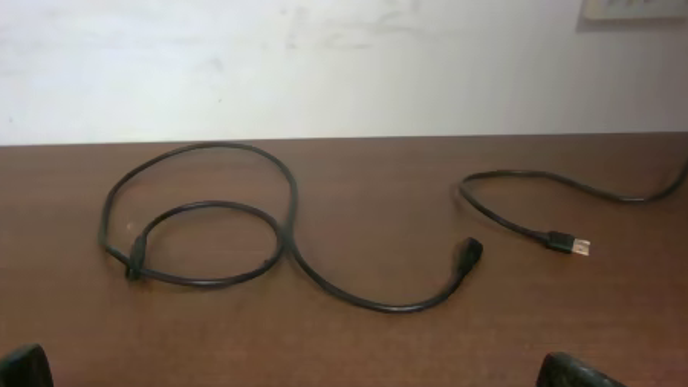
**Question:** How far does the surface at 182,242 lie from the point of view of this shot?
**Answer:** about 42.3 centimeters

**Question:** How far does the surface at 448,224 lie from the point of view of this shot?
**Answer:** about 45.8 centimeters

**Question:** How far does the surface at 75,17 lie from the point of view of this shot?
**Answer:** about 52.8 centimeters

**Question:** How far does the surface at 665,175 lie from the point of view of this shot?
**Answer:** about 55.2 centimeters

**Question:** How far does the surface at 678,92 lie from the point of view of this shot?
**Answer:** about 62.9 centimeters

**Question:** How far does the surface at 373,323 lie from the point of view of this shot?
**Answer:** about 34.5 centimeters

